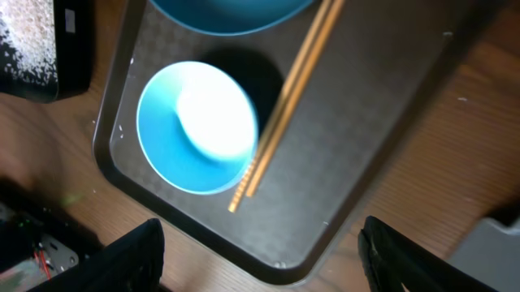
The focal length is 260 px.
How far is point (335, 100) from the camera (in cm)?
23.9
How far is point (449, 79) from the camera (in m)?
0.212
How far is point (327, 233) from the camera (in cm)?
26.7
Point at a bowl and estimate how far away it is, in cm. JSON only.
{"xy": [203, 167], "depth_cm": 28.0}
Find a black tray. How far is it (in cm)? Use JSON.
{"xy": [396, 48], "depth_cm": 21.6}
